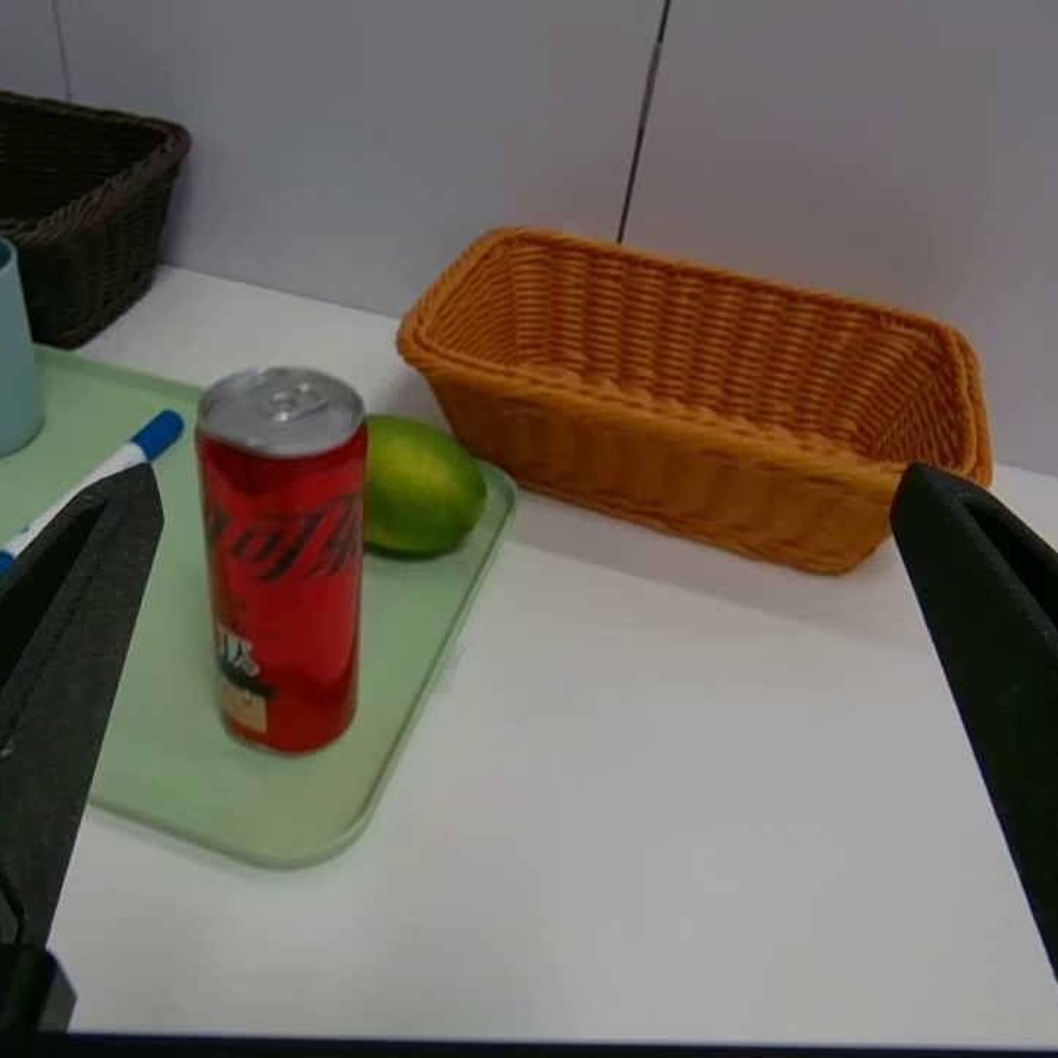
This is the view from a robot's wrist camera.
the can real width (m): 0.052
